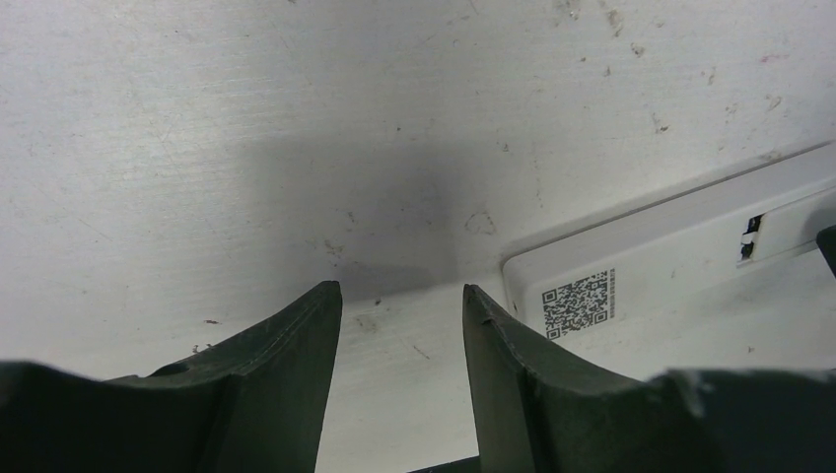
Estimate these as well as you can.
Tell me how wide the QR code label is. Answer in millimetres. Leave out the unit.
28
